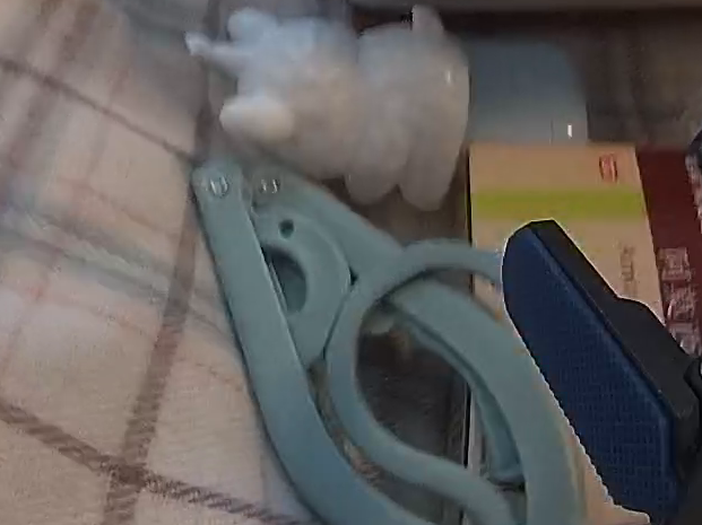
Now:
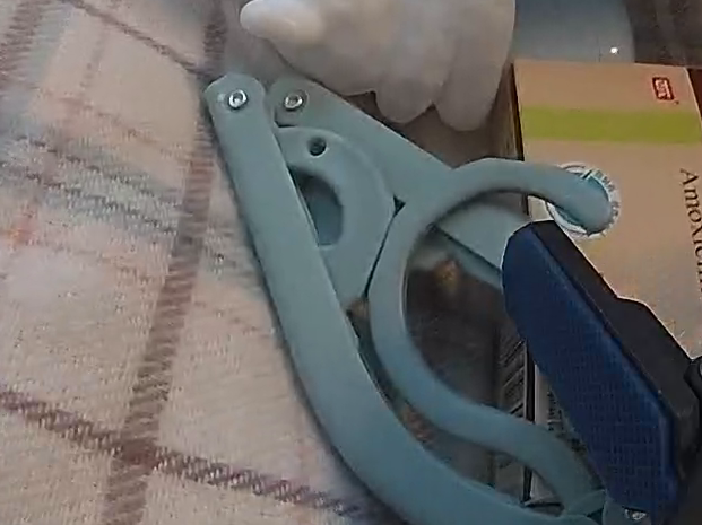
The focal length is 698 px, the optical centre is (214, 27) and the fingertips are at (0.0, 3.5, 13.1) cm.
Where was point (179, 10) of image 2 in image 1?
[171, 102]
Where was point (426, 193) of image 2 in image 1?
[379, 270]
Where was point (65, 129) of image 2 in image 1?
[72, 209]
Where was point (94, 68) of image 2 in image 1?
[97, 156]
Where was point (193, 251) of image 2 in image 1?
[180, 312]
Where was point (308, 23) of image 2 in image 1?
[279, 121]
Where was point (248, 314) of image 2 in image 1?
[223, 368]
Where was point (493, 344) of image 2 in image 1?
[445, 399]
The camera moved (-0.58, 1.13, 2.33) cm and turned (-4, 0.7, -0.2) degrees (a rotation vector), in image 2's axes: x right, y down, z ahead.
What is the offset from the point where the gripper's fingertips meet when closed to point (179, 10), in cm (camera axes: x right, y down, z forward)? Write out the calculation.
Same point in image 1: (171, 102)
Lens distortion: small
Corrected for the turn = (171, 102) rotated by (4, -0.7, 0.2) degrees = (162, 53)
Parallax in y = 53 - 10 = 43 px
Pixels from centre = 53 - 27 = 26 px
Depth = (focal length · move down - pixels from centre · move ahead) / parallax = (698 · 1.13 - 26 · 2.33) / 43 = (788.74 - 60.58) / 43 = 728.16 / 43 = 16.9 cm
Right of the camera = (x - centre x) · depth / focal length = (179 - 214) · 16.9 / 698 = -0.8 cm
Down from the camera = (y - centre y) · depth / focal length = (10 - 27) · 16.9 / 698 = -0.4 cm
Offset = (right, down, depth) - fingertips = (-0.8, -0.4, 16.9) - (0.0, 3.5, 13.1) = (-0.8, -3.9, 3.8) cm
Between the fingers? no
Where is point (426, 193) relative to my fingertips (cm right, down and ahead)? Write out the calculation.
Same point in image 1: (379, 270)
Lens distortion: significant, but it mostly cancels in the depth
Corrected for the turn = (379, 270) rotated by (4, -0.7, 0.2) degrees = (366, 217)
Parallax in x = 366 - 426 = -60 px
Pixels from centre = 366 - 214 = 152 px
Depth = (focal length · move right - pixels from centre · move ahead) / parallax = (698 · (-0.58) - 152 · 2.33) / (-60) = (-404.84 - 354.16) / (-60) = -759 / (-60) = 12.7 cm
Right of the camera ≈ 4.1 cm
Down from the camera ≈ 3.2 cm
Offset = (right, down, depth) - fingertips = (4.1, 3.2, 12.7) - (0.0, 3.5, 13.1) = (4.1, -0.3, -0.4) cm
Between the fingers? maybe
